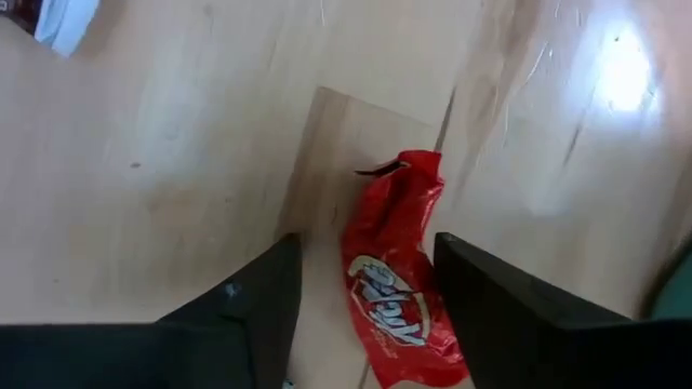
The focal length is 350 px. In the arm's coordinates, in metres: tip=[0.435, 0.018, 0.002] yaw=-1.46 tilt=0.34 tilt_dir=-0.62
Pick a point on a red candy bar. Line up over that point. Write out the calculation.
Red candy bar: pixel (395, 293)
Spot straight below the gripper: (377, 251)
Offset right in the picture ≈ -0.001 m
Offset up in the picture ≈ -0.007 m
Picture right, in the arm's axes = (cos(yaw), sin(yaw)) = (cos(-1.46), sin(-1.46)) = (0.111, -0.994)
Picture up, in the arm's axes = (-sin(yaw), cos(yaw)) = (0.994, 0.111)
Move = offset right * picture right + offset up * picture up = -0.001 * (0.111, -0.994) + (-0.007) * (0.994, 0.111) = (-0.007, 0.000) m
Target = tip + move = (0.435, 0.018) + (-0.007, 0.000) = (0.428, 0.018) m
Distance to move = sqrt((-0.007)^2 + 0.000^2) = 0.007 m
Lined up before moving (within 0.02 m)? 0.007 < 0.02, so yes
